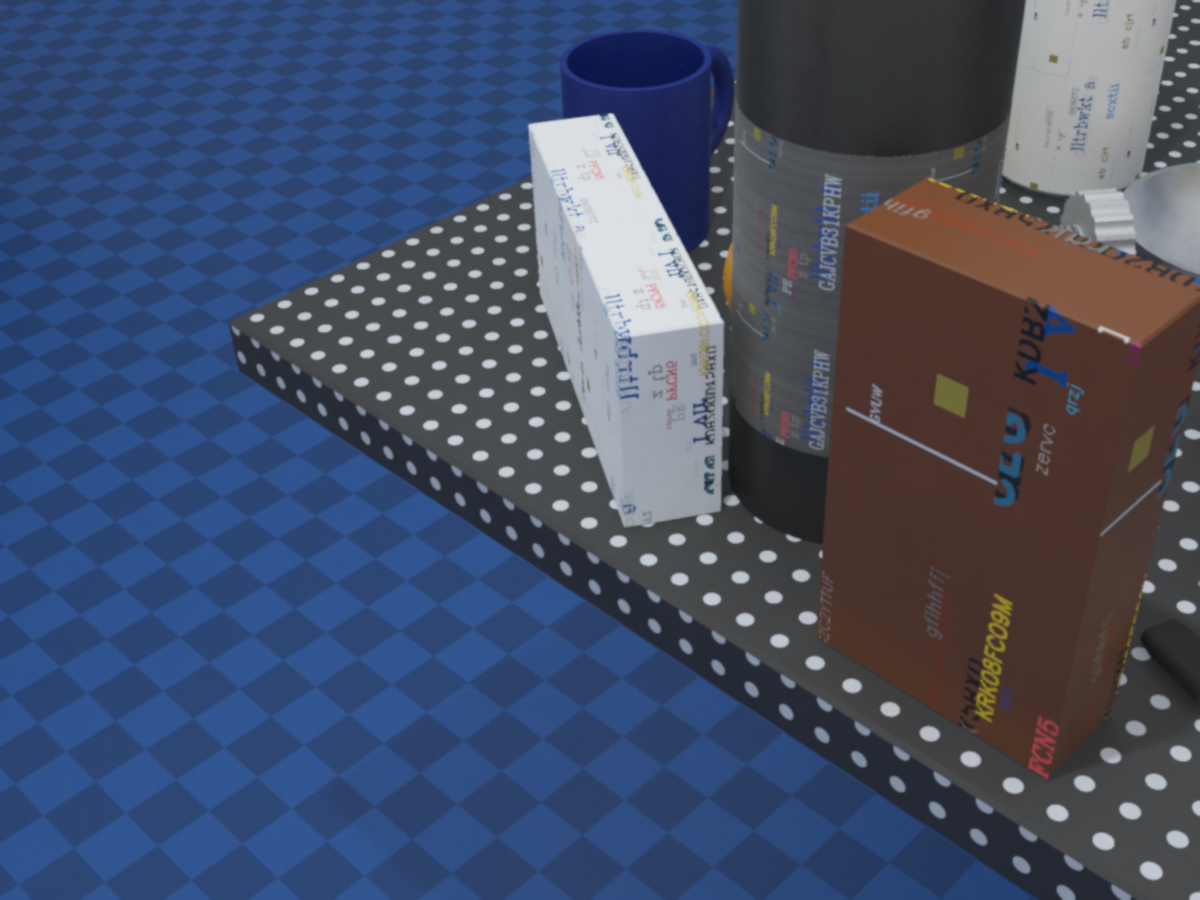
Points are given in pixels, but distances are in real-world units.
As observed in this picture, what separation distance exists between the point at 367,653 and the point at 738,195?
3.329ft

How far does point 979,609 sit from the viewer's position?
0.450 meters

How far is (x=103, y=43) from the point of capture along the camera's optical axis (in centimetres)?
265.6

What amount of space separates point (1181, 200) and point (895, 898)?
2.240 feet

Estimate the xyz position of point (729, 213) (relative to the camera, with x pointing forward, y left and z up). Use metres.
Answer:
(0.750, -0.064, 0.116)

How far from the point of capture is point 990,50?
446 millimetres

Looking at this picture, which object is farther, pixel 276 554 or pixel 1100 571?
pixel 276 554

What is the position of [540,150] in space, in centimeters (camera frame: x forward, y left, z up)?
(62.4, 2.4, 12.3)

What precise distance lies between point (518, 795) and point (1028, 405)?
968 mm

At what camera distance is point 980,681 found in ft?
1.522

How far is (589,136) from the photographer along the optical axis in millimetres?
632

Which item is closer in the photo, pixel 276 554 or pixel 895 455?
pixel 895 455

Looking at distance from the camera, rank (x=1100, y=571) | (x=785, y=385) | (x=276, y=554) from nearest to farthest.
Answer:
(x=1100, y=571)
(x=785, y=385)
(x=276, y=554)

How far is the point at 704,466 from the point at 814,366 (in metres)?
0.066

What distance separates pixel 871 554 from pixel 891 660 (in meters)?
0.040

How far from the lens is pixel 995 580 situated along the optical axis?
0.439 metres

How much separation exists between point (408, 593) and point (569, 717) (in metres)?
0.234

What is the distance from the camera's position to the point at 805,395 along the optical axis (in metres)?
0.516

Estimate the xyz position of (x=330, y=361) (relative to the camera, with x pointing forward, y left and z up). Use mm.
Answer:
(659, 117, 38)

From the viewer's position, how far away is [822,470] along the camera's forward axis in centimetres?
53.2

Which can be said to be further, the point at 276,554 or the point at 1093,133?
the point at 276,554

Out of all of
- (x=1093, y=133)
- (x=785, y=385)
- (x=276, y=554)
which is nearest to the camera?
(x=785, y=385)

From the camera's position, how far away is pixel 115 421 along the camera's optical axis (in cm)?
175.7
